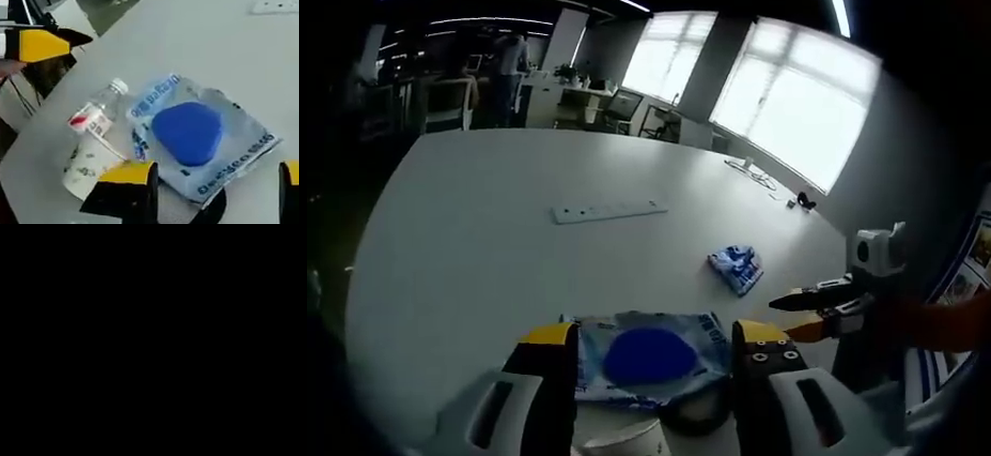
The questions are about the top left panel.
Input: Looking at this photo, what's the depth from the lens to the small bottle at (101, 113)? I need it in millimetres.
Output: 357 millimetres or so.
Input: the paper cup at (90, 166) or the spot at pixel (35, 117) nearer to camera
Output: The paper cup at (90, 166), I think.
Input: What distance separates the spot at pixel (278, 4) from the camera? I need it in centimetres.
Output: Looks like 36.6 centimetres.
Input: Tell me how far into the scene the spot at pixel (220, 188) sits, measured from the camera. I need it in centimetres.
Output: The spot at pixel (220, 188) sits about 17.9 centimetres away.
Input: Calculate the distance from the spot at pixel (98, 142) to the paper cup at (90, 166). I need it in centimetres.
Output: The distance is about 3.2 centimetres.
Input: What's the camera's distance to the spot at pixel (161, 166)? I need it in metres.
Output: About 0.256 metres.
